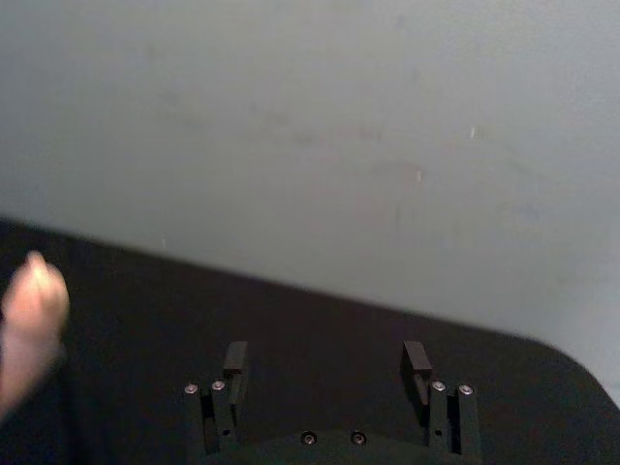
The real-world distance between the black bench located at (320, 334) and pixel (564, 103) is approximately 0.304 meters.
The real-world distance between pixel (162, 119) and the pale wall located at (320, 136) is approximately 0.162 meters.
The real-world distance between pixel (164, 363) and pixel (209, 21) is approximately 0.301 meters.
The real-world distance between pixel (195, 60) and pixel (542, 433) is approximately 0.451 meters.
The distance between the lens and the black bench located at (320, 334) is 0.369 meters.
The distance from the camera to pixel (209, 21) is 0.343 meters.
